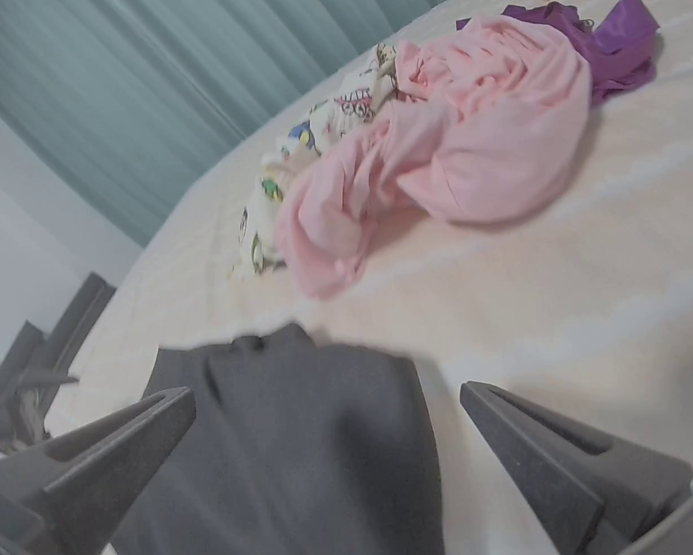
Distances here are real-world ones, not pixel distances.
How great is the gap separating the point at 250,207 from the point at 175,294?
0.256 meters

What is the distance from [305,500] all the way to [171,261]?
0.655 meters

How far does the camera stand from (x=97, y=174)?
67.86 inches

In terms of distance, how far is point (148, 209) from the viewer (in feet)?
6.538

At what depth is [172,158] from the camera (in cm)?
163.7

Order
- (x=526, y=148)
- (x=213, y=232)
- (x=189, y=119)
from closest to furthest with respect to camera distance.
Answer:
(x=526, y=148) < (x=213, y=232) < (x=189, y=119)

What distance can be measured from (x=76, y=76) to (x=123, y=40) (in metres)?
0.511

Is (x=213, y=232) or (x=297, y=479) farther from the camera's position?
(x=213, y=232)

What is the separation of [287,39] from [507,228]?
150.1 cm

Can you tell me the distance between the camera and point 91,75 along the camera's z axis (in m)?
1.134

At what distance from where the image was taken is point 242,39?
43.11 inches

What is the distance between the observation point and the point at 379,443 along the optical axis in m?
0.115

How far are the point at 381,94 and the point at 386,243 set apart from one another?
0.580 ft

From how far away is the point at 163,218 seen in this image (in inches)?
81.41

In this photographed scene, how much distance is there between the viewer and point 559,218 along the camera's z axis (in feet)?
0.486

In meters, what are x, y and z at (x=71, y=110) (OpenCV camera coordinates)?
(-1.917, -1.126, 1.294)

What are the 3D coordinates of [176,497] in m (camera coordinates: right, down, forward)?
(-0.114, 0.159, 0.160)

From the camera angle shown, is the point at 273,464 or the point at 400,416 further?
the point at 273,464

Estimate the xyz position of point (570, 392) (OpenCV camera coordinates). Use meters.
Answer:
(0.094, 0.049, 0.103)

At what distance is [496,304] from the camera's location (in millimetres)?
147

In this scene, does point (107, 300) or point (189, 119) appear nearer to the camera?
point (189, 119)

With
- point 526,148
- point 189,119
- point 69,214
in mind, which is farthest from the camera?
point 69,214

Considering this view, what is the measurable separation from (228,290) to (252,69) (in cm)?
143.1
